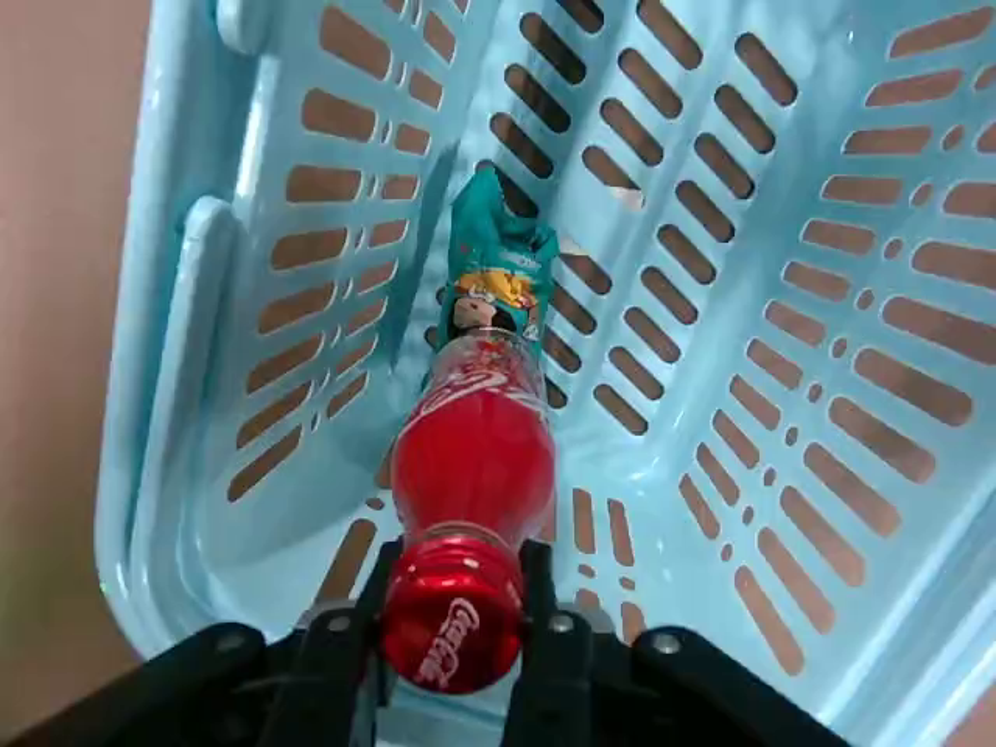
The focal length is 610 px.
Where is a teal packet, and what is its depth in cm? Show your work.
Pixel: (503, 252)
Opposite edges: (449, 255), (551, 267)
Size in pixels = √((551 - 449)² + (267 - 255)²) = 103 px
Actual size ≈ 4.9 cm
Distance from the camera = focal length × actual size / size in pixels = 610 × 4.9 / 103 = 29.0 cm
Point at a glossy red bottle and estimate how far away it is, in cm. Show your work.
Pixel: (472, 462)
Opposite edges: (399, 507), (545, 515)
Size in pixels = √((545 - 399)² + (515 - 507)²) = 146 px
Actual size ≈ 4.0 cm
Distance from the camera = focal length × actual size / size in pixels = 610 × 4.0 / 146 = 16.7 cm
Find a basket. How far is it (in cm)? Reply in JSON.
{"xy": [758, 175], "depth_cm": 28.6}
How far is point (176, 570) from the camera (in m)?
0.168
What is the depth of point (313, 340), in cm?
21.4
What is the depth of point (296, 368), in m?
0.206
